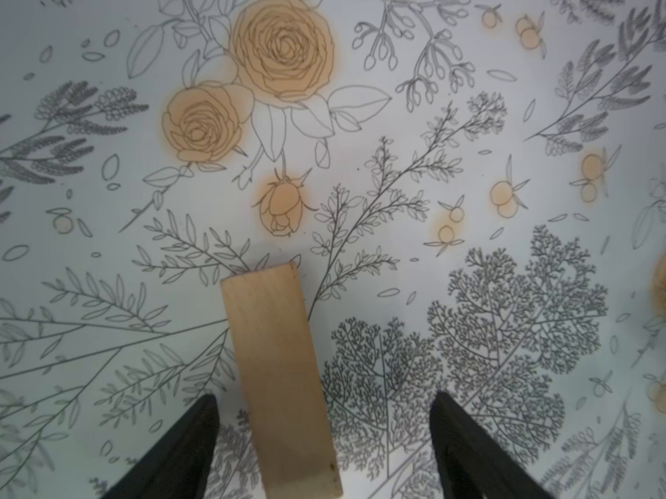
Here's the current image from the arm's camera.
(1) Work out how far the tan block seen at (x=282, y=376) is from the camera's viewpoint.
Solution: About 8.8 centimeters
(2) How far away from the viewer does the point at (x=426, y=385) sit?
Solution: About 11.4 centimeters
(3) hey which is further back, the point at (x=174, y=240) or the point at (x=451, y=78)
Solution: The point at (x=451, y=78)
(4) Which is at a greater distance from the camera, the point at (x=562, y=275) or the point at (x=218, y=93)?
Solution: The point at (x=562, y=275)
